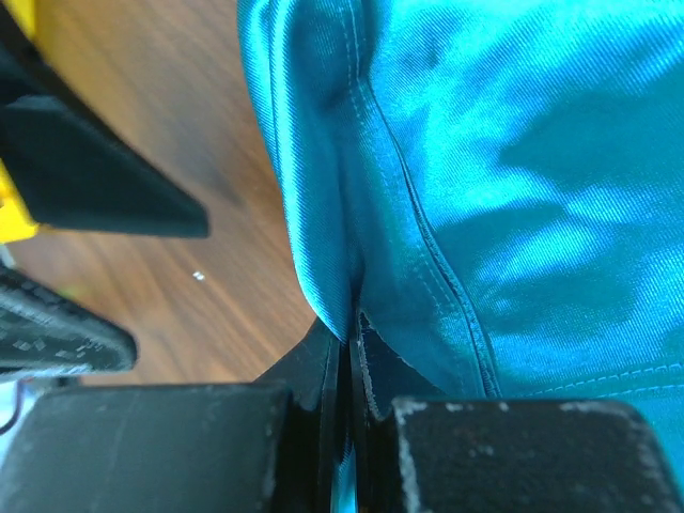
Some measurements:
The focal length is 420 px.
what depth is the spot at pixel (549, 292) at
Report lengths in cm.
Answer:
~10.9 cm
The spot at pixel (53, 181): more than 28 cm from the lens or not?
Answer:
no
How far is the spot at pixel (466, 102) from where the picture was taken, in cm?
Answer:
~10.9 cm
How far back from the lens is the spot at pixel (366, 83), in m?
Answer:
~0.122 m
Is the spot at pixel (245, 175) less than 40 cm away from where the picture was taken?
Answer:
yes
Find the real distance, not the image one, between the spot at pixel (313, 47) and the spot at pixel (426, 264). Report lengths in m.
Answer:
~0.069 m
